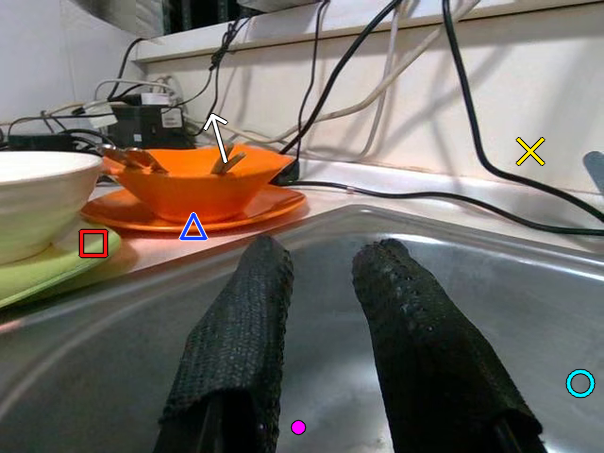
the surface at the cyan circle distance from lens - 29.8 centimetres
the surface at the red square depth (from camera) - 29.6 centimetres
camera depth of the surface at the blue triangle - 33.3 centimetres
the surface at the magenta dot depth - 34.6 centimetres
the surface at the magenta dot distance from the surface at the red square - 24.0 centimetres
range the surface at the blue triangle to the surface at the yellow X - 33.9 centimetres
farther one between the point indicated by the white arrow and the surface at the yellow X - the point indicated by the white arrow
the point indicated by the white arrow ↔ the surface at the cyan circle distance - 66.3 centimetres
